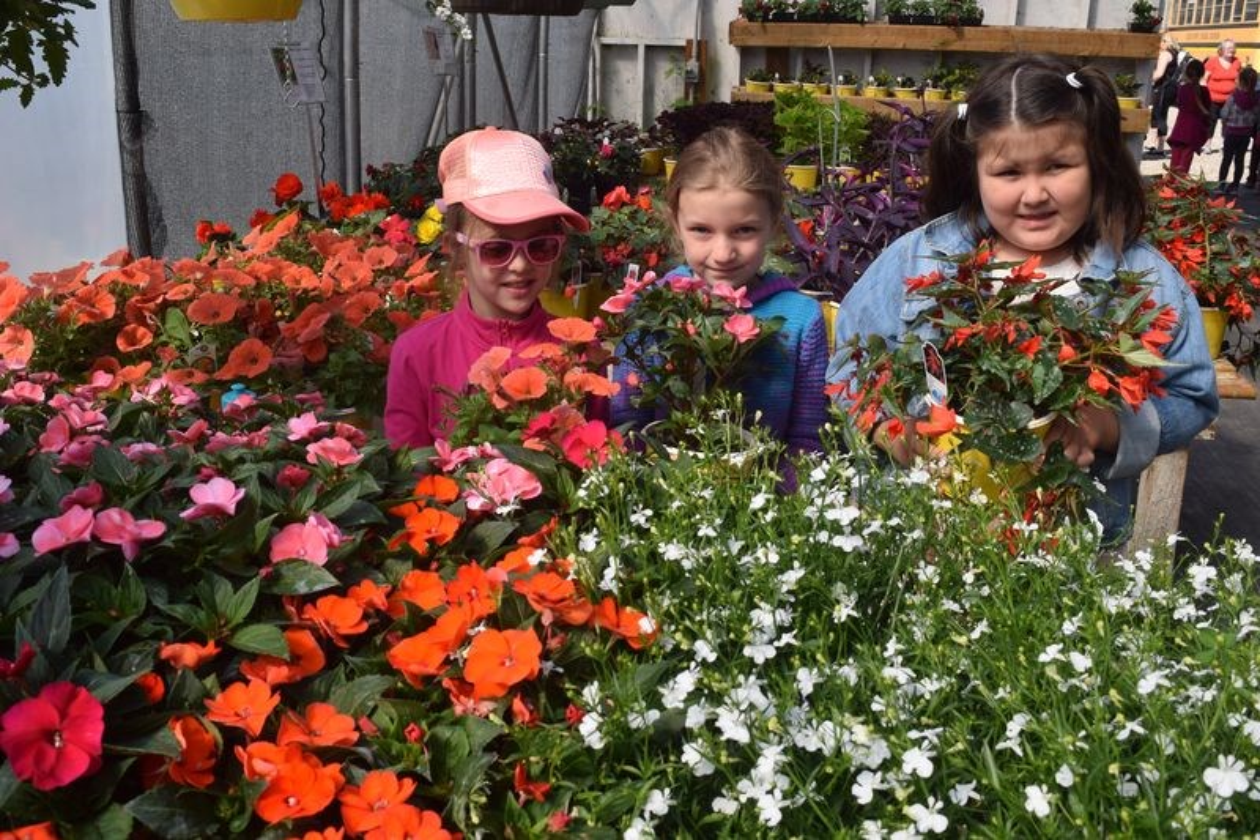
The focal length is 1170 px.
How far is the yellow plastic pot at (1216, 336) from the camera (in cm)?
341.2
